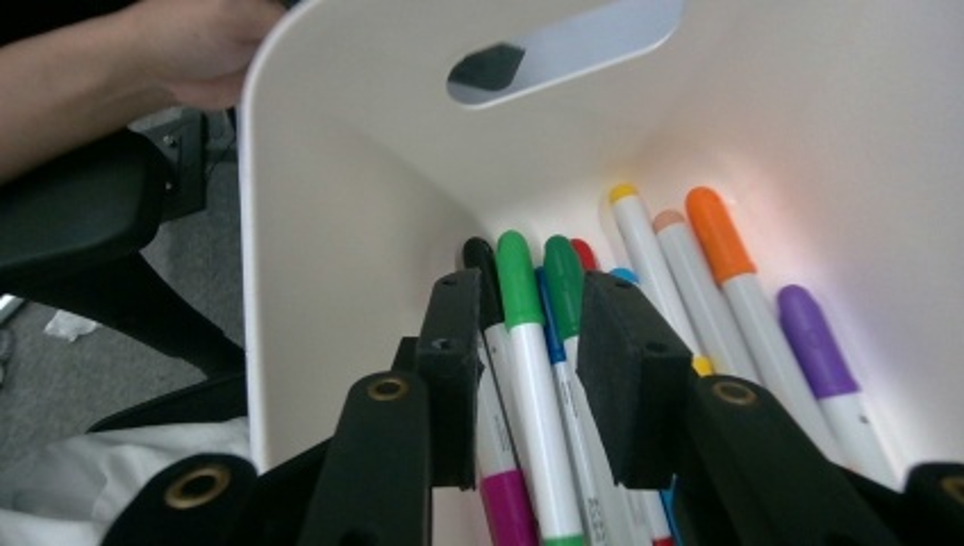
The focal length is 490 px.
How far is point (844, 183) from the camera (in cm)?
17.9
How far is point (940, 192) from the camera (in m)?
0.146
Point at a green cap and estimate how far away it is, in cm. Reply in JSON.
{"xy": [512, 258], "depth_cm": 22.1}
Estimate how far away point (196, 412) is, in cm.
44.4
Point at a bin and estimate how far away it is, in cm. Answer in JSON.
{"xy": [787, 105], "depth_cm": 18.5}
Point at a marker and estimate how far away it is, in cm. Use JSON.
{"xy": [812, 340], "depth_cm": 18.9}
